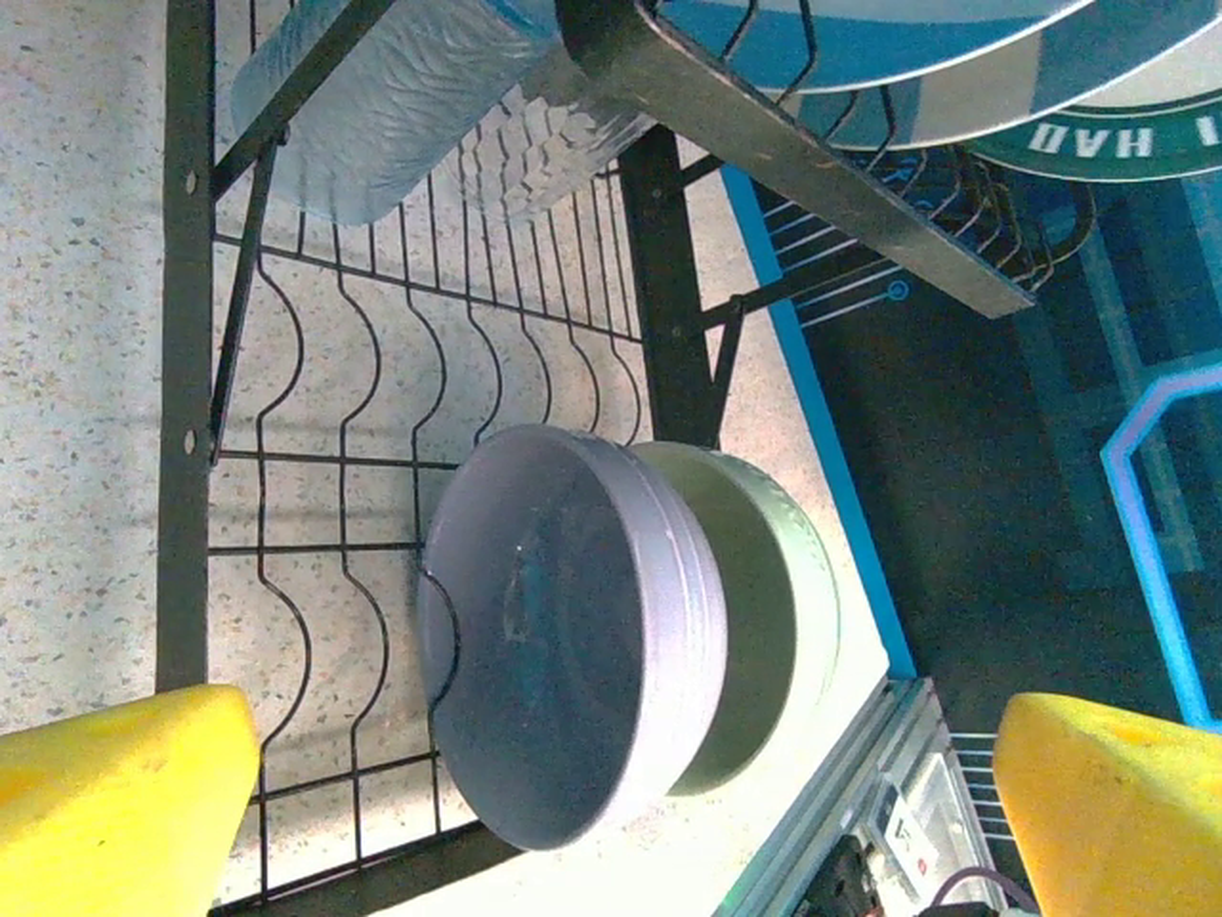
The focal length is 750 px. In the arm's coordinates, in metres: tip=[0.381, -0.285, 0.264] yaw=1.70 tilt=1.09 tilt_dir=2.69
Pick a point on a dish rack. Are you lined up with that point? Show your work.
Dish rack: pixel (312, 453)
Where the gripper would land if lowered vertically: (102, 729)
Error right in the picture ≈ 0.056 m
Error up in the picture ≈ 0.117 m
Picture right, in the arm's axes = (cos(yaw), sin(yaw)) = (cos(1.70), sin(1.70)) = (-0.129, 0.992)
Picture up, in the arm's axes = (-sin(yaw), cos(yaw)) = (-0.992, -0.129)
Move = error right × picture right + error up × picture up = 0.056 × (-0.129, 0.992) + 0.117 × (-0.992, -0.129) = (-0.123, 0.040) m
Target = tip + move = (0.381, -0.285) + (-0.123, 0.040) = (0.258, -0.245) m
Length of the move = √((-0.123)² + 0.040²) = 0.129 m
Lined up (within 0.02 m)? 0.129 ≥ 0.02, so no
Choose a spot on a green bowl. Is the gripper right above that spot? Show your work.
Green bowl: pixel (783, 606)
Where the gripper would land if lowered vertically: (102, 729)
Error right in the picture ≈ 0.177 m
Error up in the picture ≈ 0.047 m
Picture right, in the arm's axes = (cos(yaw), sin(yaw)) = (cos(1.70), sin(1.70)) = (-0.129, 0.992)
Picture up, in the arm's axes = (-sin(yaw), cos(yaw)) = (-0.992, -0.129)
Move = error right × picture right + error up × picture up = 0.177 × (-0.129, 0.992) + 0.047 × (-0.992, -0.129) = (-0.069, 0.170) m
Target = tip + move = (0.381, -0.285) + (-0.069, 0.170) = (0.312, -0.115) m
Length of the move = √((-0.069)² + 0.170²) = 0.183 m
Lined up (within 0.02 m)? 0.183 ≥ 0.02, so no
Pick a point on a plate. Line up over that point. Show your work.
Plate: pixel (1007, 86)
Where the gripper would land if lowered vertically: (102, 729)
Error right in the picture ≈ 0.097 m
Error up in the picture ≈ 0.152 m
Picture right, in the arm's axes = (cos(yaw), sin(yaw)) = (cos(1.70), sin(1.70)) = (-0.129, 0.992)
Picture up, in the arm's axes = (-sin(yaw), cos(yaw)) = (-0.992, -0.129)
Move = error right × picture right + error up × picture up = 0.097 × (-0.129, 0.992) + 0.152 × (-0.992, -0.129) = (-0.163, 0.077) m
Target = tip + move = (0.381, -0.285) + (-0.163, 0.077) = (0.218, -0.208) m
Length of the move = √((-0.163)² + 0.077²) = 0.180 m
Lined up before moving (within 0.02 m)? 0.180 ≥ 0.02, so no
